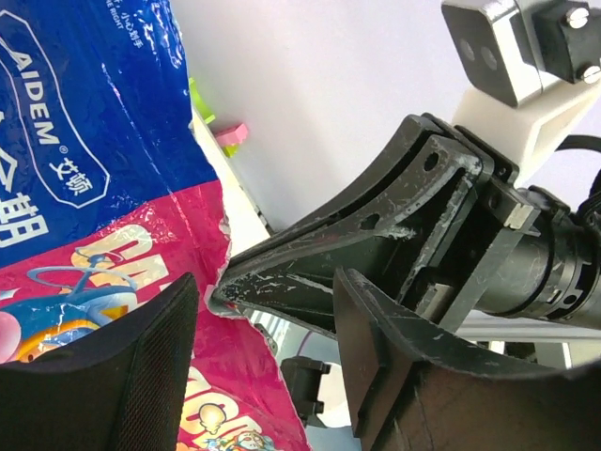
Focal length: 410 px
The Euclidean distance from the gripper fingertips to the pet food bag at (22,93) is 114 millimeters.
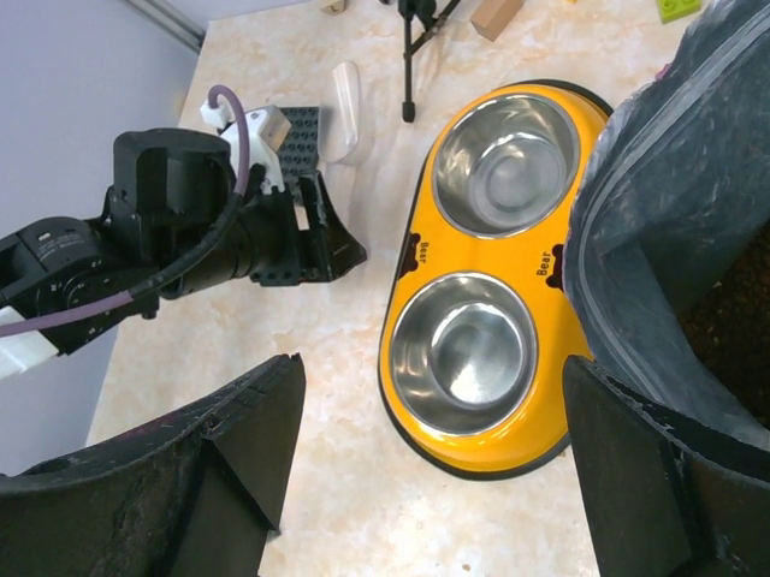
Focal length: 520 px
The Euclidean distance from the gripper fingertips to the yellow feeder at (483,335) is 329 millimeters.
